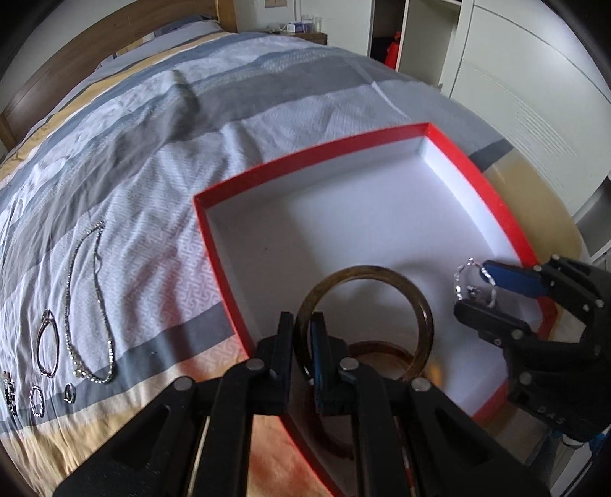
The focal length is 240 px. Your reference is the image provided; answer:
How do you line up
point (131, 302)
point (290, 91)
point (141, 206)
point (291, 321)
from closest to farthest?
point (291, 321) → point (131, 302) → point (141, 206) → point (290, 91)

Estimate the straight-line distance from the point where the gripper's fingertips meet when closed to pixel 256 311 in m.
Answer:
0.03

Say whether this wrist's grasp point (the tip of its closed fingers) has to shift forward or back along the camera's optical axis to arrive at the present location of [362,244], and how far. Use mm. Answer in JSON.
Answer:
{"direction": "forward", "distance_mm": 28}

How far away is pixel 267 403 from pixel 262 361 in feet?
0.06

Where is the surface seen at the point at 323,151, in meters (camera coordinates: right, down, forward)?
(0.014, -0.073, 0.151)

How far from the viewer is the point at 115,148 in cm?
23.3

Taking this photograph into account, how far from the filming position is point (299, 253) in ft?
0.51

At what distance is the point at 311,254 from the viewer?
156mm

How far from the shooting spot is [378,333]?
0.13 meters

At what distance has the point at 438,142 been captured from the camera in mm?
164

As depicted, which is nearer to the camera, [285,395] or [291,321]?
[285,395]

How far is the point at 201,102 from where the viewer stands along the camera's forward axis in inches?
10.54

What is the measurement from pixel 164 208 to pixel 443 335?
23.6cm

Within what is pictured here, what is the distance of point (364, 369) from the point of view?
0.244 ft

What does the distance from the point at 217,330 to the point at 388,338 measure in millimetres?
106

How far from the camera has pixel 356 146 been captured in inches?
6.25

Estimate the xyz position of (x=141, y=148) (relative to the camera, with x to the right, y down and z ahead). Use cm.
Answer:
(-20.2, -13.6, 22.0)

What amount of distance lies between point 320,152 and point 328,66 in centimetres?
30.4

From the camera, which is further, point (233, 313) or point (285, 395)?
point (233, 313)

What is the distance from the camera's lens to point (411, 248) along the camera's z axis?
157 millimetres

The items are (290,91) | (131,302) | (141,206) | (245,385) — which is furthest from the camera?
(290,91)

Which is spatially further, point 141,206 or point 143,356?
point 141,206

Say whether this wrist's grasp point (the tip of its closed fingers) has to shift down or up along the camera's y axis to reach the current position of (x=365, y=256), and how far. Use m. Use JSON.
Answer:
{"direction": "up", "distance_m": 0.035}

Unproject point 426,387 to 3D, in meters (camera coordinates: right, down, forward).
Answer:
(0.041, 0.043, 0.062)

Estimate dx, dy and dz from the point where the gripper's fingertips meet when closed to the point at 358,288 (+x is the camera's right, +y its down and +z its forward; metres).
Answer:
(0.036, -0.015, 0.016)

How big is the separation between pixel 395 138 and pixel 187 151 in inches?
7.71

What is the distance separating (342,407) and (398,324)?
85 mm
